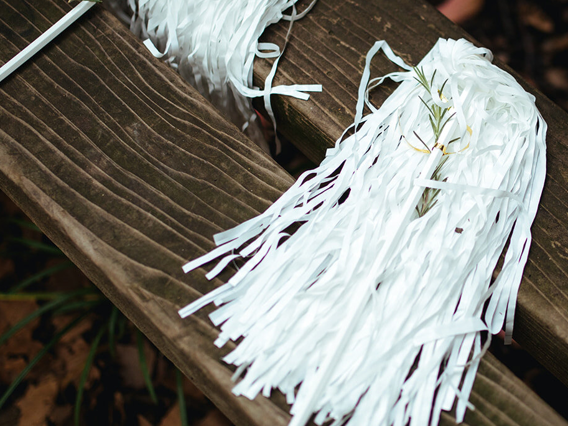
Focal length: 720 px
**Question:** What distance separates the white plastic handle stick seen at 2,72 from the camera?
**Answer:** The white plastic handle stick seen at 2,72 sits about 46.3 cm away.

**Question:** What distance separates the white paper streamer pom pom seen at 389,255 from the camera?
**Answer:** The white paper streamer pom pom seen at 389,255 sits about 42.0 cm away.

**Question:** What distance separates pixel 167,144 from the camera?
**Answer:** Pixel 167,144 sits about 45.2 cm away.

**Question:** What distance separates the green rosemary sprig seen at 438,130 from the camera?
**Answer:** The green rosemary sprig seen at 438,130 sits about 44.4 cm away.

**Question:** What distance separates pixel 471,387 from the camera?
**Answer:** Pixel 471,387 sits about 40.5 cm away.

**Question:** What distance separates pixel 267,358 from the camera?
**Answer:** Pixel 267,358 sits about 39.8 cm away.

